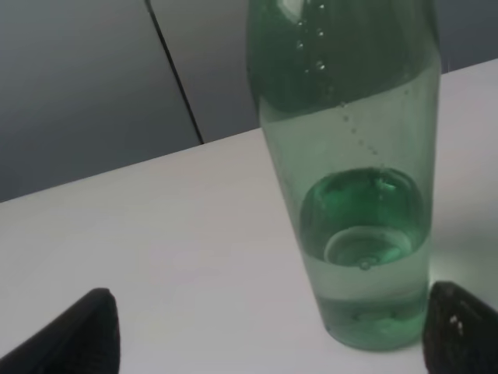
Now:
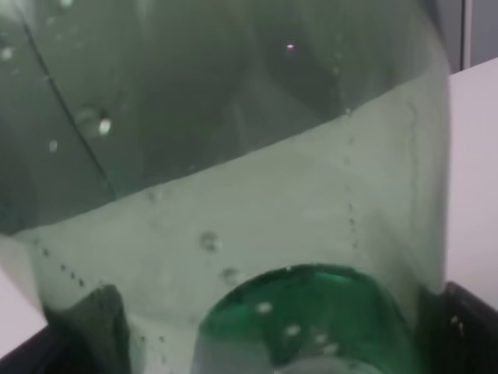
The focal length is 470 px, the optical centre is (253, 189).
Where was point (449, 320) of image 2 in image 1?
on the gripper
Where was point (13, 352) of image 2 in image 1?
on the gripper
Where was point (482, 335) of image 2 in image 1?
on the gripper
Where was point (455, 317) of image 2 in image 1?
on the gripper
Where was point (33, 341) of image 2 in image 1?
on the gripper
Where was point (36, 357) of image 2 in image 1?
on the gripper
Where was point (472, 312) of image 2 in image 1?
on the gripper
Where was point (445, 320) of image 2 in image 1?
on the gripper
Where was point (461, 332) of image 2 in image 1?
on the gripper
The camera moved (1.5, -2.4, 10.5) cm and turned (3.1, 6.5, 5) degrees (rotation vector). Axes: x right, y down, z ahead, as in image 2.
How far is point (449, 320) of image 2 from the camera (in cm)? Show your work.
Same point in image 1: it moves with the camera, so can't triangulate
Estimated depth ~ 10.5 cm
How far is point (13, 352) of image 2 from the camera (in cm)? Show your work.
Same point in image 1: it moves with the camera, so can't triangulate
Estimated depth ~ 9.2 cm
